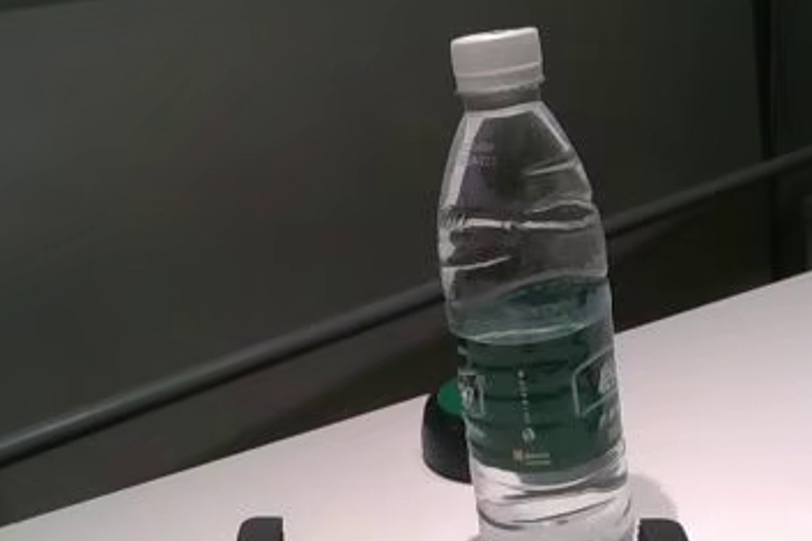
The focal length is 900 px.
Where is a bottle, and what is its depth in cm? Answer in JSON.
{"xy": [521, 238], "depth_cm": 32.1}
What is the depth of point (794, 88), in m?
1.460
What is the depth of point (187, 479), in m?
0.503
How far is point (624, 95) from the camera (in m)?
1.235
